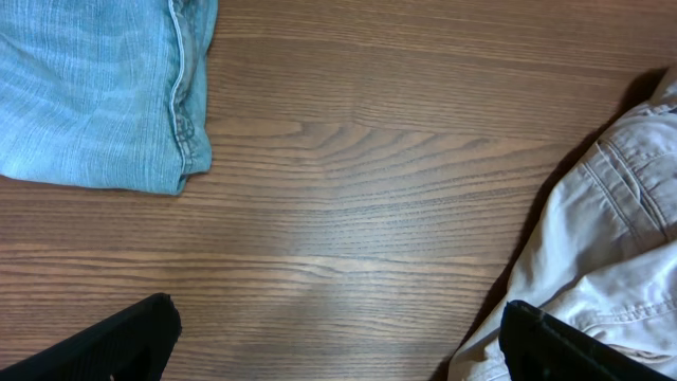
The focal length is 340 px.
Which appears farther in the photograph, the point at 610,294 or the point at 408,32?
the point at 408,32

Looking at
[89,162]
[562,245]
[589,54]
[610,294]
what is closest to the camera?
[89,162]

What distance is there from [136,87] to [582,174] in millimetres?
401

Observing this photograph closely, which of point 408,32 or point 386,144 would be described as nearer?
point 386,144

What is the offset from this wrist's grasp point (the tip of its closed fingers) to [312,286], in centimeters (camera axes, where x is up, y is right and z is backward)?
(-4.7, -2.2, -19.7)

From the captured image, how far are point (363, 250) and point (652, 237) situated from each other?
261mm

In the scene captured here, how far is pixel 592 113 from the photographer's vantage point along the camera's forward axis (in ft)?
1.216

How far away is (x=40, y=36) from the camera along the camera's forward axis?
0.257 m

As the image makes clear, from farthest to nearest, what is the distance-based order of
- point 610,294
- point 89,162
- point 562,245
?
point 562,245 → point 610,294 → point 89,162

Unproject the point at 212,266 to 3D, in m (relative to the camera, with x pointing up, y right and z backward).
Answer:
(-0.062, -0.106, -0.284)

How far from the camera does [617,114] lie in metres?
0.375

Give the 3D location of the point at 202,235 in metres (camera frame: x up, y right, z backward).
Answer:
(-0.037, -0.116, -0.288)

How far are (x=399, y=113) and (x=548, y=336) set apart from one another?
0.285m

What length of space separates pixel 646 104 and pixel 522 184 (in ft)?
0.523

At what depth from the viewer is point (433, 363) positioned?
0.292m

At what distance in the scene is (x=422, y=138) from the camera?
13.24 inches

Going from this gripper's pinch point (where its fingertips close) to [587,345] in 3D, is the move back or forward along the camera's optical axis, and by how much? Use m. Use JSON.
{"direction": "back", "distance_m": 0.029}

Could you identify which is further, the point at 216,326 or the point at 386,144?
the point at 386,144

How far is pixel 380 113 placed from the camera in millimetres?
336

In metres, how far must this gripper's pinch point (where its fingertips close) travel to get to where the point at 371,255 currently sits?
0.212

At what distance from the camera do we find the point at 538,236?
31.4cm

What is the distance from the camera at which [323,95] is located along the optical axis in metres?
0.331

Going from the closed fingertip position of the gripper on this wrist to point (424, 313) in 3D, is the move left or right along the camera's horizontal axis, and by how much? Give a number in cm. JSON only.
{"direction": "right", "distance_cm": 7.5}

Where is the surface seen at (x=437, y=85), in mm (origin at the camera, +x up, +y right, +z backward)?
(109, 100, -351)

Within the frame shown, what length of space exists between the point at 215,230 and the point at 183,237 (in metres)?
0.026

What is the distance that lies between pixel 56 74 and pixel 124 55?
0.189 ft

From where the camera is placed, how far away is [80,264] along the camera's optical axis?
27.1cm
